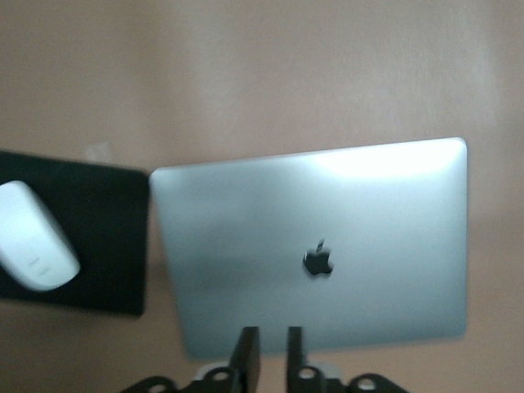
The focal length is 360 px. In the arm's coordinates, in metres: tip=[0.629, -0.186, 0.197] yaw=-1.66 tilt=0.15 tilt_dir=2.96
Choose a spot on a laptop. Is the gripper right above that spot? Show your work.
Laptop: at (339, 244)
Where the gripper would land: (288, 230)
Offset right in the picture ≈ 0.051 m
Offset up in the picture ≈ -0.014 m
Picture right, in the arm's axes = (cos(yaw), sin(yaw)) = (cos(-1.66), sin(-1.66)) = (-0.089, -0.996)
Picture up, in the arm's axes = (-sin(yaw), cos(yaw)) = (0.996, -0.089)
Move = offset right · picture right + offset up · picture up = 0.051 · (-0.089, -0.996) + (-0.014) · (0.996, -0.089) = (-0.018, -0.050) m
New position = tip + move = (0.629, -0.186) + (-0.018, -0.050) = (0.611, -0.236) m
Distance to move = √((-0.018)² + (-0.050)²) = 0.053 m
Lined up (within 0.02 m)? 0.053 ≥ 0.02, so no
